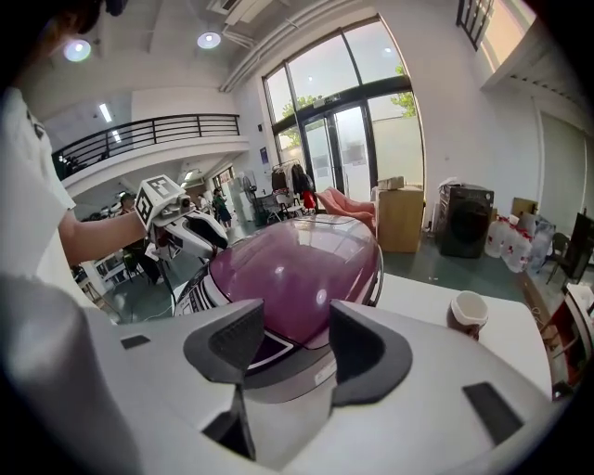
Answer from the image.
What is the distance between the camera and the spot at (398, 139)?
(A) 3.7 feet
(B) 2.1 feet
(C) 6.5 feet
C
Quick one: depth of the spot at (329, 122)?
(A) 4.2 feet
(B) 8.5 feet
B
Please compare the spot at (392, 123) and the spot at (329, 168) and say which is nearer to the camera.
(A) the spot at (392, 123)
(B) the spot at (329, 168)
A
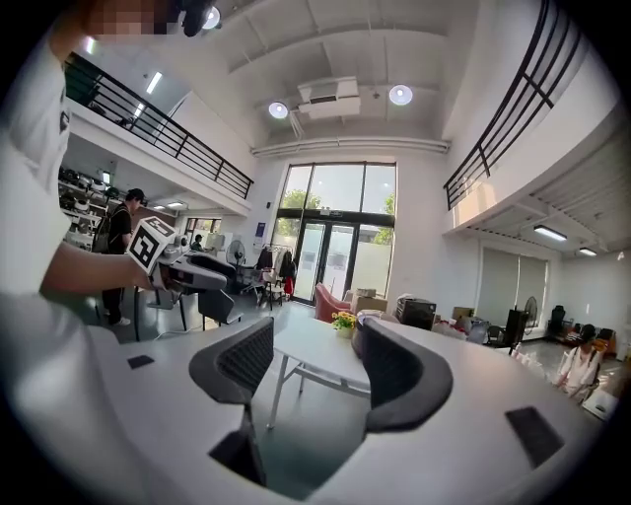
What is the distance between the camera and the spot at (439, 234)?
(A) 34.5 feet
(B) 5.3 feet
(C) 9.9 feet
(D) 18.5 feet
C
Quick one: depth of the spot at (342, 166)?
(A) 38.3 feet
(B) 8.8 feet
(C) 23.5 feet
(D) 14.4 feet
D
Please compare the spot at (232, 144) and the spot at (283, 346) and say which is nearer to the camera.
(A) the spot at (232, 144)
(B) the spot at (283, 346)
B
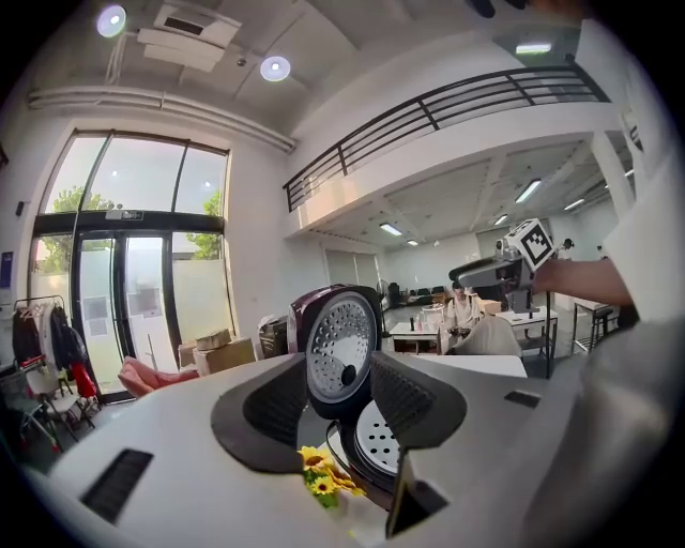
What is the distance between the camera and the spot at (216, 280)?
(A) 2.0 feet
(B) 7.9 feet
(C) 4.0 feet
B
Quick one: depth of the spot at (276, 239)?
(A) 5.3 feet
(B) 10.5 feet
B
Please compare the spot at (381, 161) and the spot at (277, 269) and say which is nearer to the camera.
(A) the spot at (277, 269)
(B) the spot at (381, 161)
B
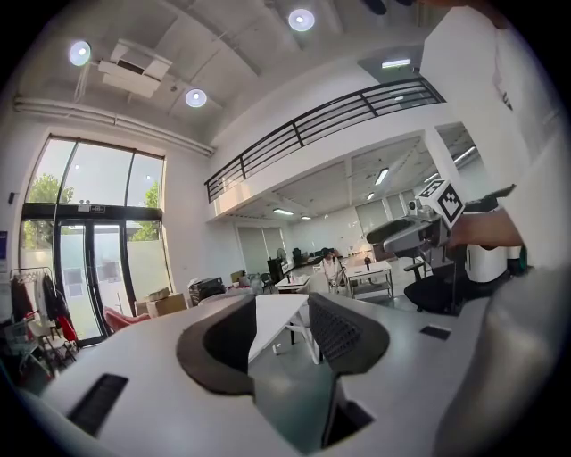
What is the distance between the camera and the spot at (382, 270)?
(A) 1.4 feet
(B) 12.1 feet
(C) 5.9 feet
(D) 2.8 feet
C
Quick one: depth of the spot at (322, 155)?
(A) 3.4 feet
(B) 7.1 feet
B
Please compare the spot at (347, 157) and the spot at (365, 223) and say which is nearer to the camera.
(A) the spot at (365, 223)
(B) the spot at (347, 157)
B
